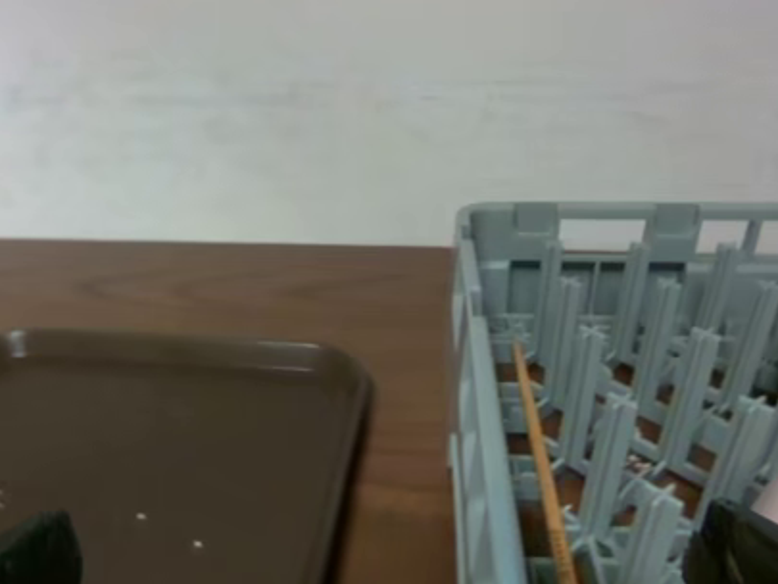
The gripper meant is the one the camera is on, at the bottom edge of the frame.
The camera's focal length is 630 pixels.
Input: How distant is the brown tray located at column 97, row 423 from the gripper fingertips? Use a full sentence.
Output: The brown tray located at column 97, row 423 sits 13.5 inches from the gripper's fingertips.
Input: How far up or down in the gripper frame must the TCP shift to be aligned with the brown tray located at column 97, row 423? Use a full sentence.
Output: The up/down offset of the brown tray located at column 97, row 423 from the tool axis, in the gripper frame, is 5.6 inches down.
